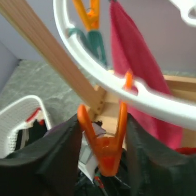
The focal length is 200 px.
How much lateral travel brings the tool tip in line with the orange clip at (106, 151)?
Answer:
Right: 0.3 cm
